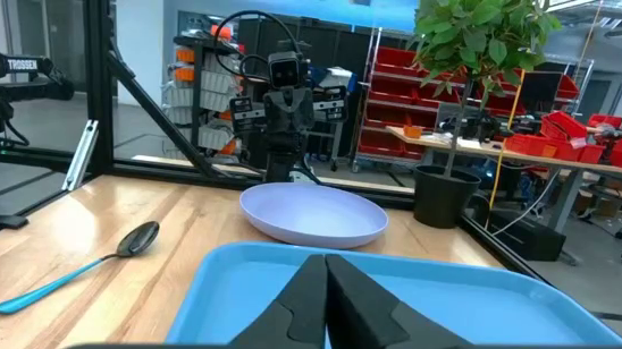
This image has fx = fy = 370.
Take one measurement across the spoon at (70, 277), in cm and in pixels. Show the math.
Real size ≈ 17.8 cm
Edge pixels: (5, 313), (158, 229)
Size in the image = √((158 − 5)² + (313 − 229)²) = 175 px
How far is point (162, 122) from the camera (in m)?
0.687
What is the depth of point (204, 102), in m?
2.509
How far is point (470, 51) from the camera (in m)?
0.525
